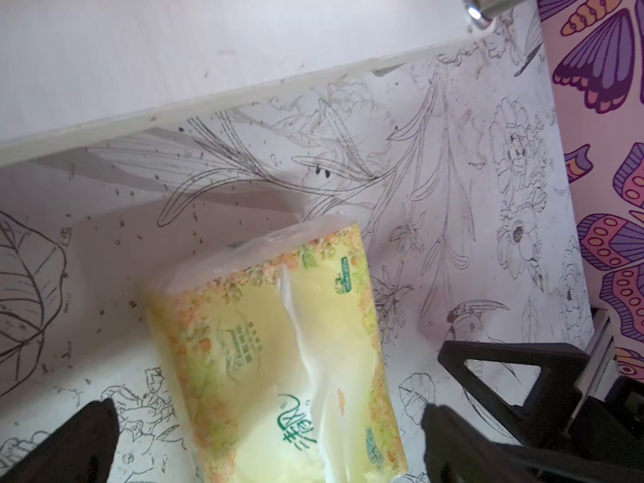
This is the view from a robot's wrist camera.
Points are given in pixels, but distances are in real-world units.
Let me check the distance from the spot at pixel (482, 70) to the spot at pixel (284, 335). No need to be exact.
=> Roughly 32 centimetres
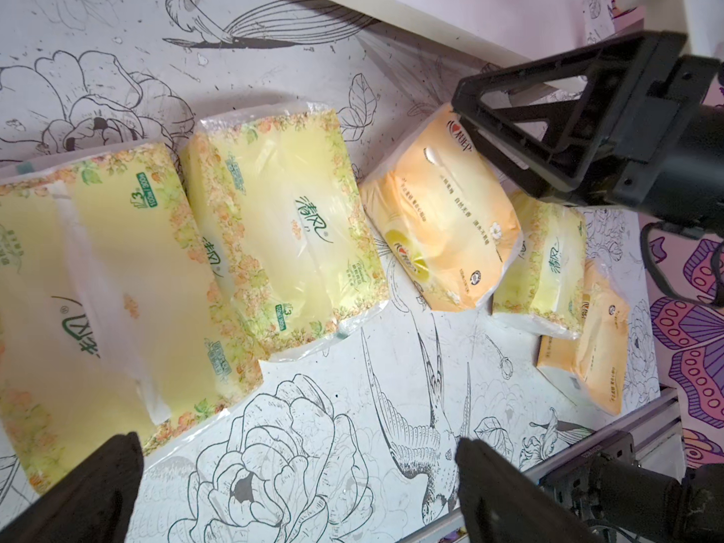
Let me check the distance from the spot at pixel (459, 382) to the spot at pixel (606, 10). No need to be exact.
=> Roughly 65 centimetres
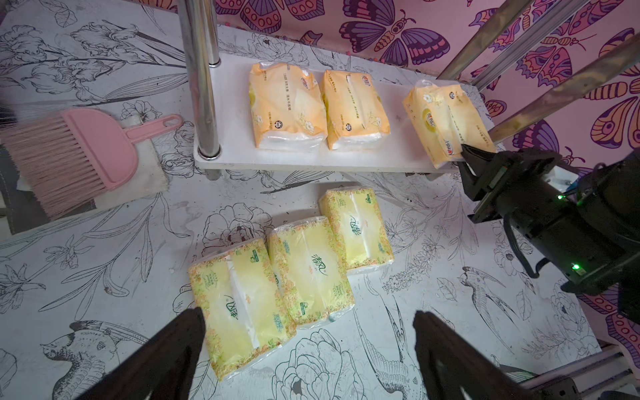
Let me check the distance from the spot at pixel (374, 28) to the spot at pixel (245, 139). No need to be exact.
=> Roughly 47 centimetres
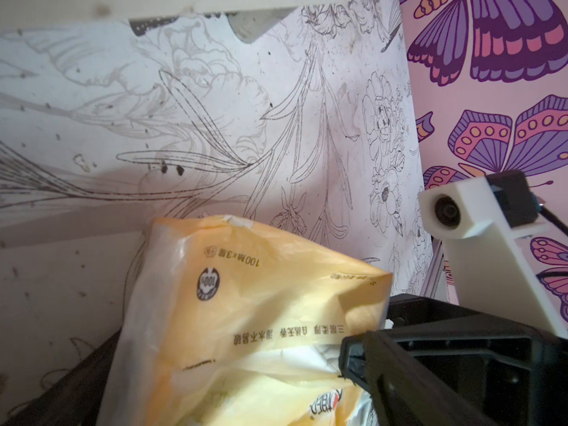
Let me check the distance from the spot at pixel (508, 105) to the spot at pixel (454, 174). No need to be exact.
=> Roughly 11 centimetres
